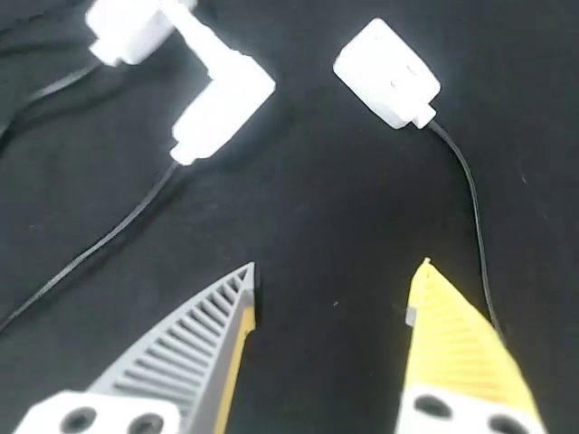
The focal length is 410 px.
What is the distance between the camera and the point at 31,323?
20.2cm

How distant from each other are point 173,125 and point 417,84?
12.6 cm

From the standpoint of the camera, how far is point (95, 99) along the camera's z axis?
20.7 cm

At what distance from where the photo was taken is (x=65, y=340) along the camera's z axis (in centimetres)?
20.4

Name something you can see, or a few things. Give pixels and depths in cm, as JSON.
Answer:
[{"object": "white socket block", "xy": [388, 61], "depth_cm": 20.8}, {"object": "angled white plug", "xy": [222, 101], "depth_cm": 18.7}]

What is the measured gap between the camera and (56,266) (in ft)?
0.668

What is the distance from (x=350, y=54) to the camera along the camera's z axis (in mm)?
209

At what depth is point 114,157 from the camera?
0.207m

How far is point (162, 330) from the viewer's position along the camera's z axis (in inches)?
3.81

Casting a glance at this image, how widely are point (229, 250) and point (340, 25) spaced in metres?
0.134

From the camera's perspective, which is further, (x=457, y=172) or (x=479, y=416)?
(x=457, y=172)

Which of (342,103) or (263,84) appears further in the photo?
(342,103)

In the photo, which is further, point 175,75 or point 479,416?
point 175,75

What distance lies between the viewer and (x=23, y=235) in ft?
0.664

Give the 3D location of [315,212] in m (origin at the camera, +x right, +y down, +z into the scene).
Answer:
(0.019, 0.000, 0.217)

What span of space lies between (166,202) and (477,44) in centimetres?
18.9

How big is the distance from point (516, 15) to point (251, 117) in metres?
0.160

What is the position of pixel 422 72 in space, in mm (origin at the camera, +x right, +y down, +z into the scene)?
(73, -71, 210)
